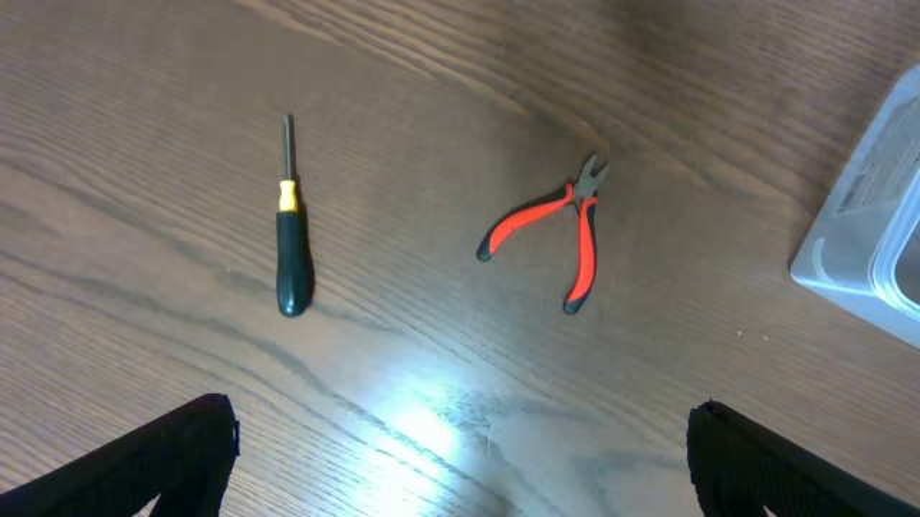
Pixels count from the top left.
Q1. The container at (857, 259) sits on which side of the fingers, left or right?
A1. right

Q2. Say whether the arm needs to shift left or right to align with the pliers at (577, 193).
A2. right

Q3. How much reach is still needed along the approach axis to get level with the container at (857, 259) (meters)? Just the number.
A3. 0.152

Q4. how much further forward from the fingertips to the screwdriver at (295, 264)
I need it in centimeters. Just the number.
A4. 22.9

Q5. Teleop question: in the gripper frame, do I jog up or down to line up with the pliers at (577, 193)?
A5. down

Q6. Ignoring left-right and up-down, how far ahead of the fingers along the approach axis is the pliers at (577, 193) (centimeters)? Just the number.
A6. 24.5

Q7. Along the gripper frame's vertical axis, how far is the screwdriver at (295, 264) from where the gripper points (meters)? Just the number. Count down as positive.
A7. 0.080

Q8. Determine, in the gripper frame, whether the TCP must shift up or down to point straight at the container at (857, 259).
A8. down

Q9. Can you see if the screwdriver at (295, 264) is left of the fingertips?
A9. yes

